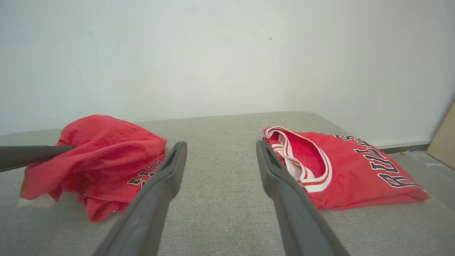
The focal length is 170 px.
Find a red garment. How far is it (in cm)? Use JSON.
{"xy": [105, 169], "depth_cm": 21.8}
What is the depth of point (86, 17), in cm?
48.9
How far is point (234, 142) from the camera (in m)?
0.354
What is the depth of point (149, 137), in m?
0.271
